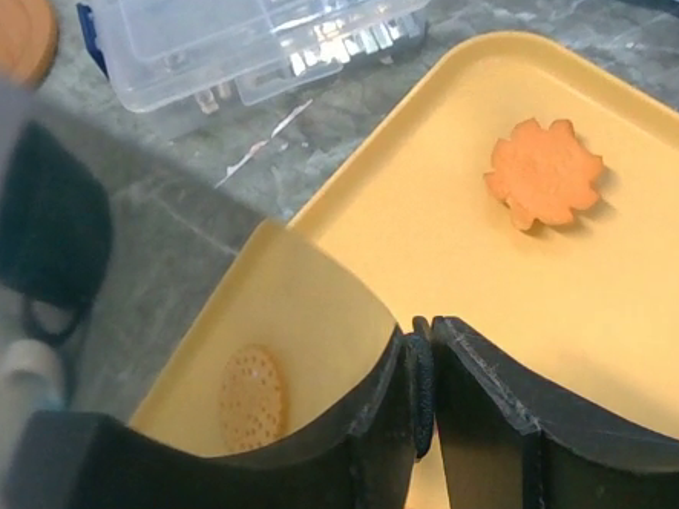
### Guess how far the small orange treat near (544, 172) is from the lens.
25.4cm.

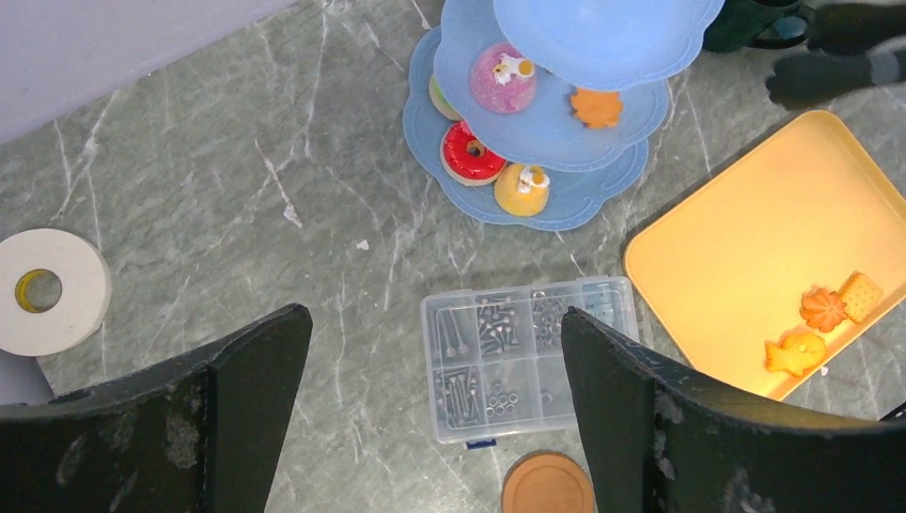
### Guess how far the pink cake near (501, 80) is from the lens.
35.2cm.

